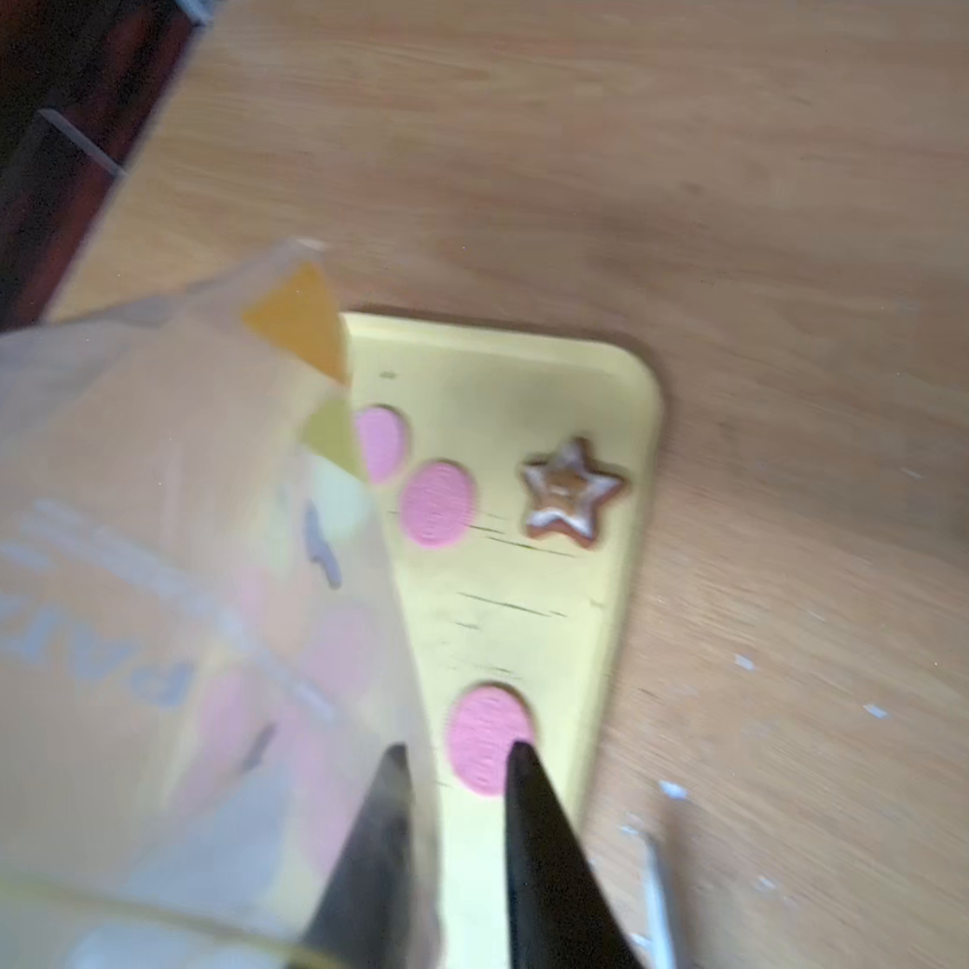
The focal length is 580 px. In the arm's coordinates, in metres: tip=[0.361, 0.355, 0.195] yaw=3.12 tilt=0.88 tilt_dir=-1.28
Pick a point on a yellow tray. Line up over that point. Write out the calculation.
Yellow tray: at (514, 606)
Going straight down, the gripper lands at: (593, 719)
Offset right in the image ≈ -0.033 m
Offset up in the image ≈ 0.045 m
Image right, in the arm's axes = (cos(yaw), sin(yaw)) = (cos(3.12), sin(3.12)) = (-1.000, 0.022)
Image up, in the arm's axes = (-sin(yaw), cos(yaw)) = (-0.022, -1.000)
Move = offset right * image right + offset up * image up = -0.033 * (-1.000, 0.022) + 0.045 * (-0.022, -1.000) = (0.032, -0.046) m
Goal = tip + move = (0.361, 0.355) + (0.032, -0.046) = (0.393, 0.309) m
Length of the move = sqrt(0.032^2 + (-0.046)^2) = 0.056 m
Lined up to begin with (within 0.02 m)? 0.056 >= 0.02, so no
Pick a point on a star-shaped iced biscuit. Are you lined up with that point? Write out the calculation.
Star-shaped iced biscuit: at (571, 490)
Going straight down, the gripper lands at: (593, 719)
Offset right in the image ≈ -0.002 m
Offset up in the image ≈ 0.095 m
Image right, in the arm's axes = (cos(yaw), sin(yaw)) = (cos(3.12), sin(3.12)) = (-1.000, 0.022)
Image up, in the arm's axes = (-sin(yaw), cos(yaw)) = (-0.022, -1.000)
Move = offset right * image right + offset up * image up = -0.002 * (-1.000, 0.022) + 0.095 * (-0.022, -1.000) = (0.000, -0.095) m
Goal = tip + move = (0.361, 0.355) + (0.000, -0.095) = (0.361, 0.260) m
Length of the move = sqrt(0.000^2 + (-0.095)^2) = 0.095 m
Lined up (within 0.02 m)? 0.095 >= 0.02, so no
